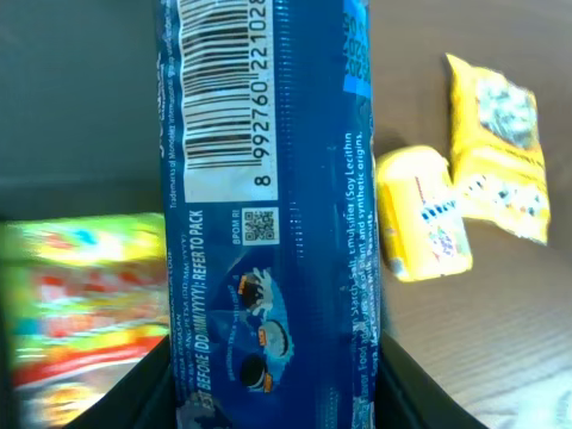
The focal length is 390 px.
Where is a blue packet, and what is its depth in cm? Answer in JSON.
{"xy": [263, 63], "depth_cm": 6.0}
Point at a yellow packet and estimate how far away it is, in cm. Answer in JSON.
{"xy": [497, 154], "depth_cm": 34.7}
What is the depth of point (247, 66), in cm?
6.1
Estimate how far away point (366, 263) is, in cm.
6.7
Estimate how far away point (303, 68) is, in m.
0.061
